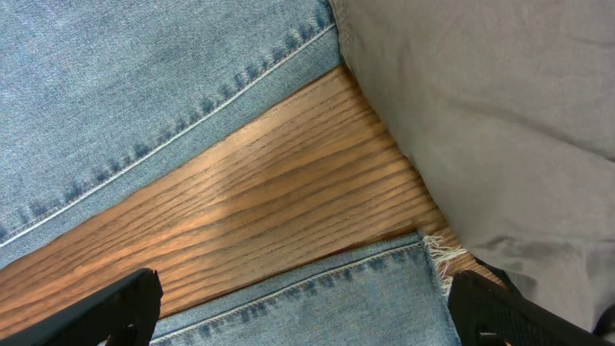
The spot at pixel column 432, row 194 lies at roughly 0.167 m from the camera.
Measured from the camera, the closer of the frayed hem at column 437, row 255 and the spot at pixel column 592, row 151 is the spot at pixel column 592, row 151.
The estimated depth of the spot at pixel column 306, row 74 from the camera is 0.182 m.
